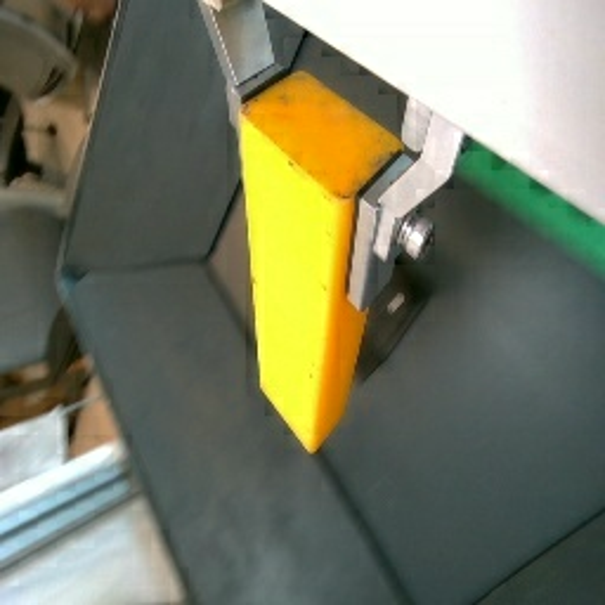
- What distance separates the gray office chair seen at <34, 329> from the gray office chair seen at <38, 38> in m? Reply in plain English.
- The segment joining the gray office chair seen at <34, 329> and the gray office chair seen at <38, 38> has a length of 1.105 metres.
